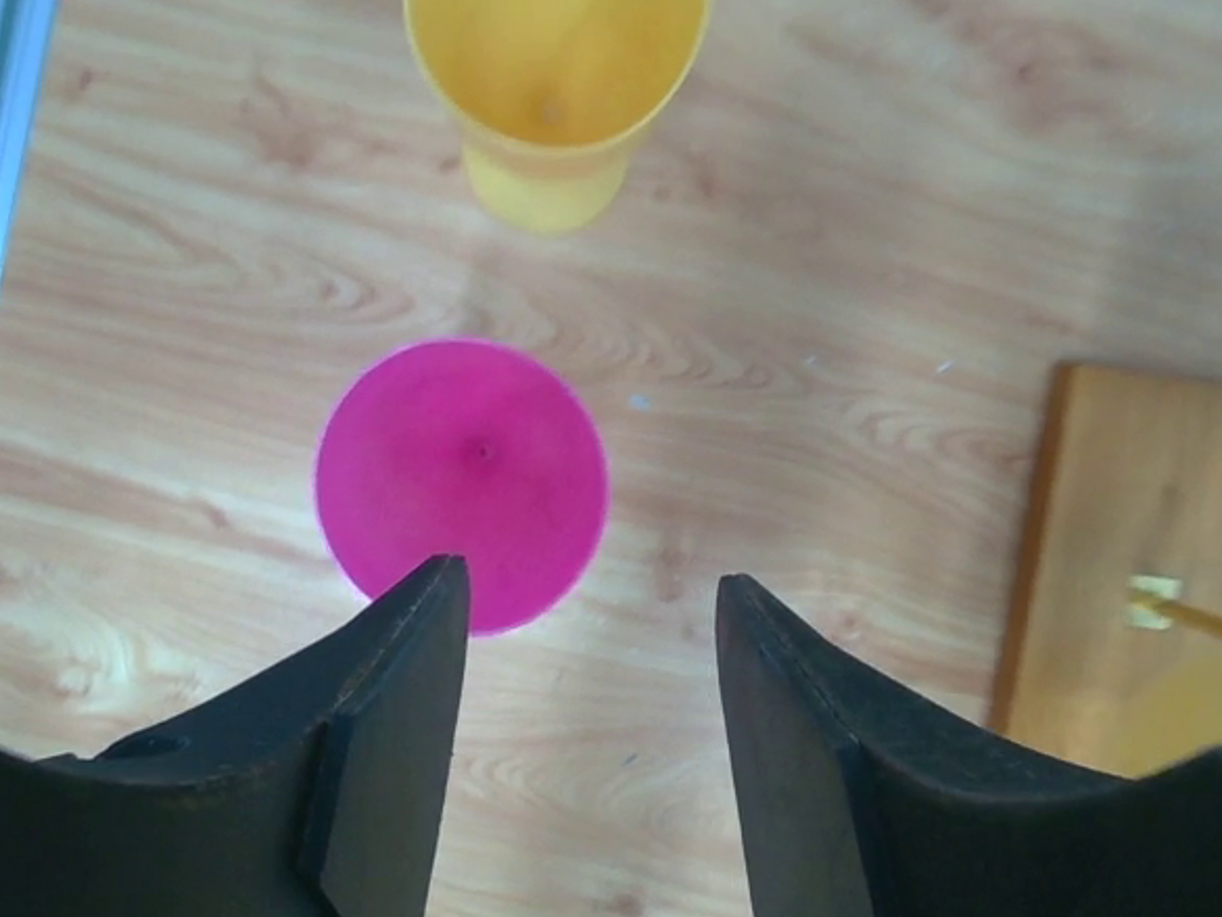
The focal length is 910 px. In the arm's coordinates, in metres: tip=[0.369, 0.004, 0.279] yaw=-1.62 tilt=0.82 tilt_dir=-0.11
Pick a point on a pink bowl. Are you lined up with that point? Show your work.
Pink bowl: pixel (462, 460)
Spot straight below the gripper: (565, 512)
Error right in the image ≈ -0.030 m
Error up in the image ≈ 0.014 m
Image right, in the arm's axes = (cos(yaw), sin(yaw)) = (cos(-1.62), sin(-1.62)) = (-0.049, -0.999)
Image up, in the arm's axes = (-sin(yaw), cos(yaw)) = (0.999, -0.049)
Move = error right × image right + error up × image up = -0.030 × (-0.049, -0.999) + 0.014 × (0.999, -0.049) = (0.015, 0.029) m
Goal = tip + move = (0.369, 0.004) + (0.015, 0.029) = (0.384, 0.033) m
Distance to move = √(0.015² + 0.029²) = 0.033 m
Lined up (within 0.02 m)? 0.033 ≥ 0.02, so no
